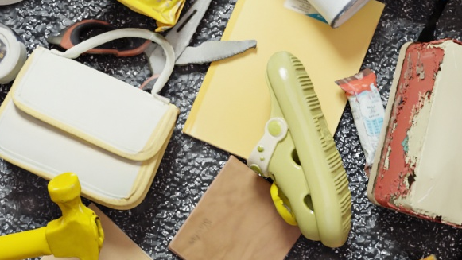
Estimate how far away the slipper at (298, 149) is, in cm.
70.2
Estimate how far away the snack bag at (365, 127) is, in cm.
73.0
